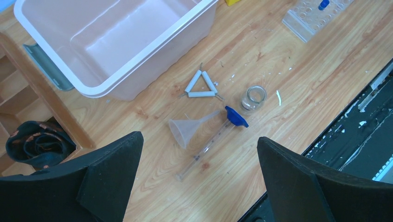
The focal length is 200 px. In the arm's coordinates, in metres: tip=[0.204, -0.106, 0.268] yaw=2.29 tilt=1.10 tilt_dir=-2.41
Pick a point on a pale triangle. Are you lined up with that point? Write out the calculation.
Pale triangle: at (200, 86)
Where the gripper would land if it went straight down: (204, 150)
Error right in the image ~ -0.010 m
Error up in the image ~ 0.135 m
Image right, in the arm's axes = (cos(yaw), sin(yaw)) = (cos(2.29), sin(2.29)) = (-0.659, 0.752)
Image up, in the arm's axes = (-sin(yaw), cos(yaw)) = (-0.752, -0.659)
Move = error right * image right + error up * image up = -0.010 * (-0.659, 0.752) + 0.135 * (-0.752, -0.659) = (-0.095, -0.096) m
Target = tip + move = (0.204, -0.106) + (-0.095, -0.096) = (0.109, -0.202) m
Distance to move = sqrt((-0.095)**2 + (-0.096)**2) = 0.135 m
Lined up (within 0.02 m)? 0.135 >= 0.02, so no
